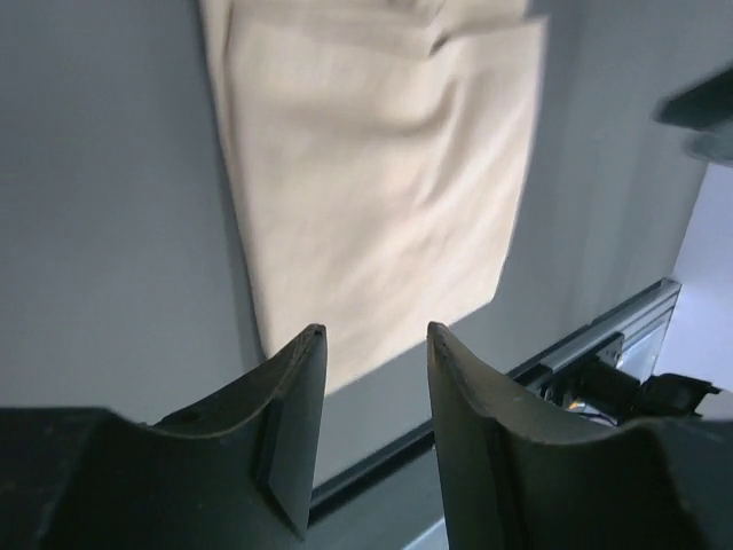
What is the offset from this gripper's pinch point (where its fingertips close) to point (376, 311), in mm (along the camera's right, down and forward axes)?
(2, 5, 152)

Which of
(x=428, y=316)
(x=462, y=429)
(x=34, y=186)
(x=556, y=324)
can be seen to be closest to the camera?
(x=462, y=429)

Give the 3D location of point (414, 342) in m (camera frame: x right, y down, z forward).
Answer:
(0.031, 0.049, 0.335)

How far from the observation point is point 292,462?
0.096m

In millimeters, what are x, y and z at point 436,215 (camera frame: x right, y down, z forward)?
(43, -40, 300)

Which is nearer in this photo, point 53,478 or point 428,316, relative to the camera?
point 53,478

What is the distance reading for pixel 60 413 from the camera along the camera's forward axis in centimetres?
3.5

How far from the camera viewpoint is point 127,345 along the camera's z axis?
8.62 inches

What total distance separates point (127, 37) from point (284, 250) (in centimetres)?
11.4

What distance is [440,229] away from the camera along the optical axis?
0.309m

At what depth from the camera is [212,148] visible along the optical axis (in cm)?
21.0

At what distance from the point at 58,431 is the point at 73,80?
0.185 meters

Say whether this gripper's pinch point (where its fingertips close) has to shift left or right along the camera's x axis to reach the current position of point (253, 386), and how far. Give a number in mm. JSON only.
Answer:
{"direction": "left", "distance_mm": 25}

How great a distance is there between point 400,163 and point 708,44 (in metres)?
0.479

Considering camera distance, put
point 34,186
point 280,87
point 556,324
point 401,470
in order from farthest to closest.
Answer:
point 556,324
point 401,470
point 280,87
point 34,186

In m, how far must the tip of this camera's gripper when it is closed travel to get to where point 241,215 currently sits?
0.111

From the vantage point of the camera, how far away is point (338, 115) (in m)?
0.221

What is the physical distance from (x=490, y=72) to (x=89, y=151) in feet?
0.718

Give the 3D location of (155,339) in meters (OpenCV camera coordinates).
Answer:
(-0.111, 0.033, 0.226)

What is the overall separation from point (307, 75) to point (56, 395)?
190 millimetres

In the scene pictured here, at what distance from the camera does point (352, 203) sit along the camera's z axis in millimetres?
247

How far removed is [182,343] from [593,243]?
1.446 feet

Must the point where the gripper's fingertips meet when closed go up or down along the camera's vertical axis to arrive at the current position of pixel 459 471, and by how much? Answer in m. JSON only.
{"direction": "down", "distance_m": 0.021}

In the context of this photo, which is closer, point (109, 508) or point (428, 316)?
point (109, 508)

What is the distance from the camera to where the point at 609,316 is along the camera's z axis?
61.4 centimetres

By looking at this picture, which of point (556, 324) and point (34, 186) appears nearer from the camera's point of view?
point (34, 186)

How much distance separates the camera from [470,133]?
0.279 meters
